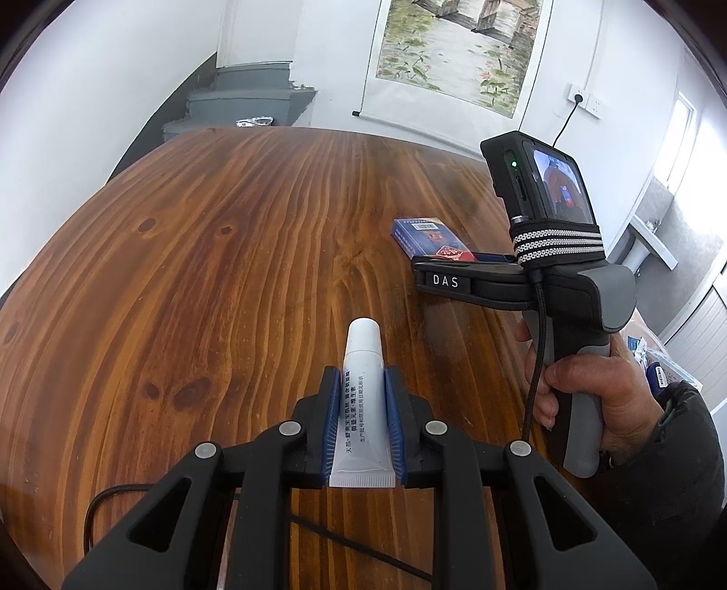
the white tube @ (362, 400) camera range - 10 centimetres
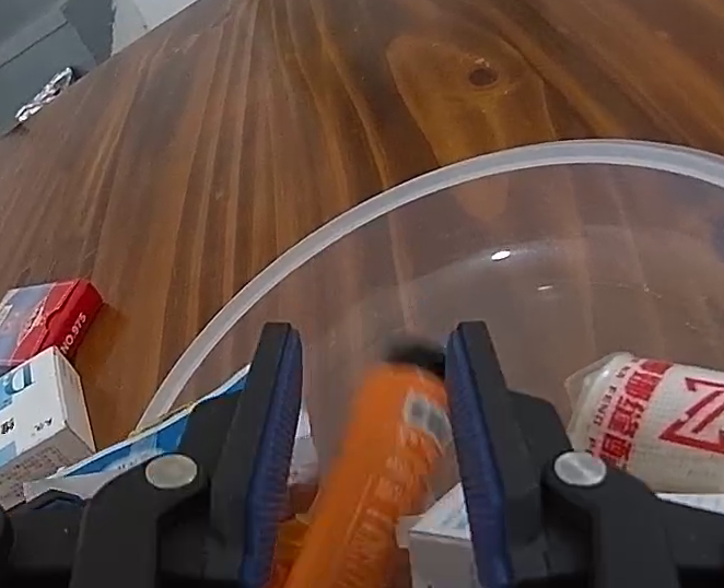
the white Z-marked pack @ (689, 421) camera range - 12 centimetres
